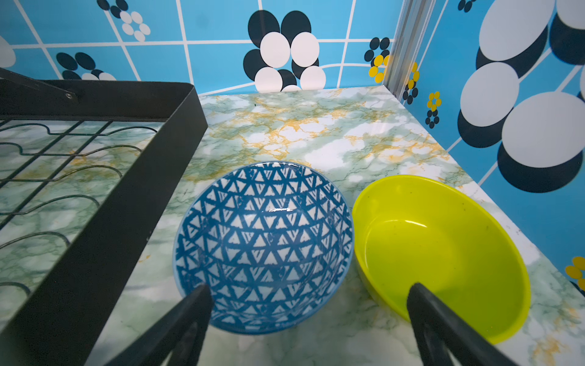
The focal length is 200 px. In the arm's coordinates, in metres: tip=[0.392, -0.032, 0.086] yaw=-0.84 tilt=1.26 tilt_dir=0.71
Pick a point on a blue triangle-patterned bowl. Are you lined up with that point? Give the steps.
Blue triangle-patterned bowl: at (265, 238)
Going straight down, the gripper lands at: (299, 333)
Gap right in the picture ≈ -0.033 m
Gap up in the picture ≈ 0.065 m
Picture right, in the arm's axes = (cos(yaw), sin(yaw)) = (cos(-0.84), sin(-0.84)) = (0.667, -0.745)
Picture up, in the arm's axes = (-sin(yaw), cos(yaw)) = (0.745, 0.667)
Move = gap right × picture right + gap up × picture up = -0.033 × (0.667, -0.745) + 0.065 × (0.745, 0.667) = (0.026, 0.068) m
Goal = tip + move = (0.392, -0.032) + (0.026, 0.068) = (0.418, 0.036) m
Distance to move = √(0.026² + 0.068²) = 0.073 m
Lined up (within 0.02 m)? 0.073 ≥ 0.02, so no
